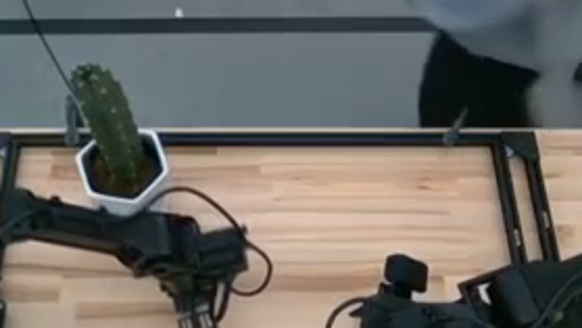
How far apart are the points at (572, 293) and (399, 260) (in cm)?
21.7
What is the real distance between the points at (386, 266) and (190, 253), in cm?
25.4
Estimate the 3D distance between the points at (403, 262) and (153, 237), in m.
0.318
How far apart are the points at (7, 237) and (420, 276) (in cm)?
50.8
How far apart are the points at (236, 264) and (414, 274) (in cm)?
23.2
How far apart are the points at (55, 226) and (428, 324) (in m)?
0.416
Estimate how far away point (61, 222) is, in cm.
73.9
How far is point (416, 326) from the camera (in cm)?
70.8
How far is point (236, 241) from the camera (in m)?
0.868
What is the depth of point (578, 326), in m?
0.885
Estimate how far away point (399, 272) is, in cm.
84.4
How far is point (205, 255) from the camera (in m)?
0.882
